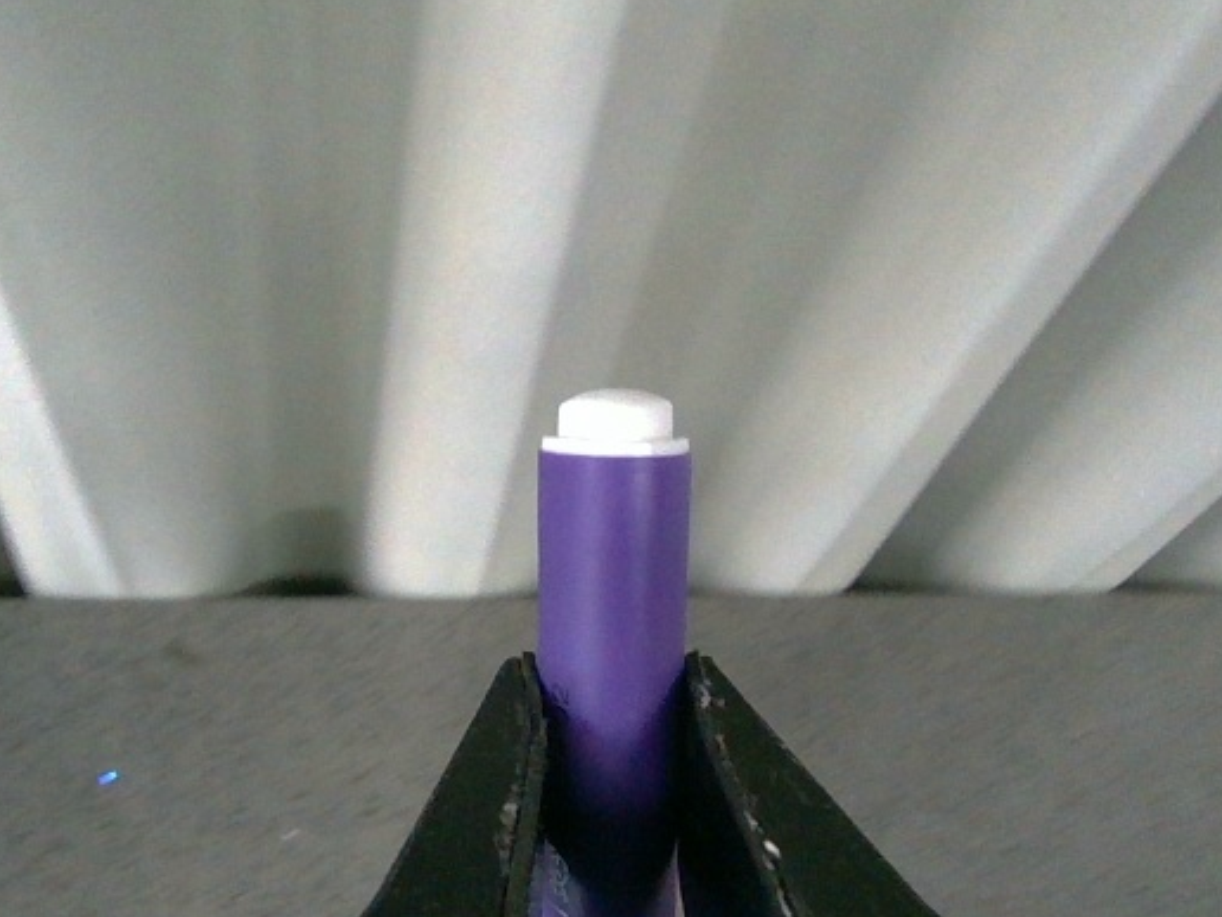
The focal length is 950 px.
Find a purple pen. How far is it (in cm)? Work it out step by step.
Pixel: (616, 472)
Opposite edges: (550, 719), (673, 723)
Size in the image = √((673 − 550)² + (723 − 719)²) = 123 px
Real size ≈ 1.2 cm
Depth = focal length × real size / size in the image = 950 × 1.2 / 123 = 9.3 cm
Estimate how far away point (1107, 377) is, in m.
0.379
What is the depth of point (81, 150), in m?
0.245
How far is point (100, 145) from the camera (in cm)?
24.8
